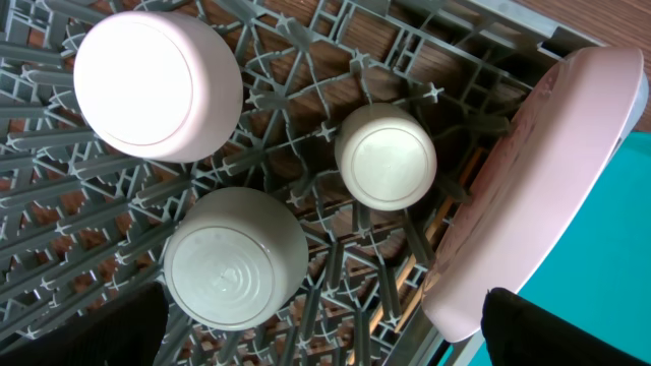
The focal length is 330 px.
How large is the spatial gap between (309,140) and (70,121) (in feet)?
0.779

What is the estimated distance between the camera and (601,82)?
0.410ft

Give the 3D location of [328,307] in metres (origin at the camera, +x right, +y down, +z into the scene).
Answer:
(0.001, 0.127, 0.340)

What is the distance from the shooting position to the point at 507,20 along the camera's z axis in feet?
0.649

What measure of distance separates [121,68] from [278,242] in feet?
0.527

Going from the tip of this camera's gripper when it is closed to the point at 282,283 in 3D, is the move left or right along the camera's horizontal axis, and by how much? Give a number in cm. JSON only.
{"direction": "left", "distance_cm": 3.2}

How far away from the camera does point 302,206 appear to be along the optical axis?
318 millimetres

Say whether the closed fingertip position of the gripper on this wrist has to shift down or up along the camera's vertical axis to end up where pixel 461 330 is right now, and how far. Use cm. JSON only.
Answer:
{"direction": "down", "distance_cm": 3.5}

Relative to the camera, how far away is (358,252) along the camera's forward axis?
12.69 inches

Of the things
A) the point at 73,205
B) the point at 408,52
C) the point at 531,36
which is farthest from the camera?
the point at 73,205

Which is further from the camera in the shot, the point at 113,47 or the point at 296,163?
the point at 296,163

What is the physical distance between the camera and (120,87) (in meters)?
0.222

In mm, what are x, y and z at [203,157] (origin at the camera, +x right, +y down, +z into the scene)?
(-98, -22, 262)

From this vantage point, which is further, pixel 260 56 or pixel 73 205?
pixel 73 205

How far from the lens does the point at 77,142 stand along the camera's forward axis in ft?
0.977

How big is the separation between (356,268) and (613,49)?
253 millimetres

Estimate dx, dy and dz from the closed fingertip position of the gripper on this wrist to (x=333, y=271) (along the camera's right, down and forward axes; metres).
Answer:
(0.007, 0.043, 0.194)

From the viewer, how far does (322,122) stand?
0.302m

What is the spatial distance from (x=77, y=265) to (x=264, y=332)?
0.191 meters

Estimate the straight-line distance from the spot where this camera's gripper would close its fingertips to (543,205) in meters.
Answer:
0.087

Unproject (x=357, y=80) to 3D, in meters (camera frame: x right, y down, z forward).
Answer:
(0.027, -0.091, 0.291)

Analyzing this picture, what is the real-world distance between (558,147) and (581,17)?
0.234m

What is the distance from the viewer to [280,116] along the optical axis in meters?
0.301

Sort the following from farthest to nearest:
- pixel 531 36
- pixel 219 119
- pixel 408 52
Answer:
pixel 408 52, pixel 219 119, pixel 531 36

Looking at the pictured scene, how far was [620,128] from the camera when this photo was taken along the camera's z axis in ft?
0.372

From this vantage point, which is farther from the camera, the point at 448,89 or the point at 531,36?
the point at 448,89

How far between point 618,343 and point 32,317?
24.06 inches
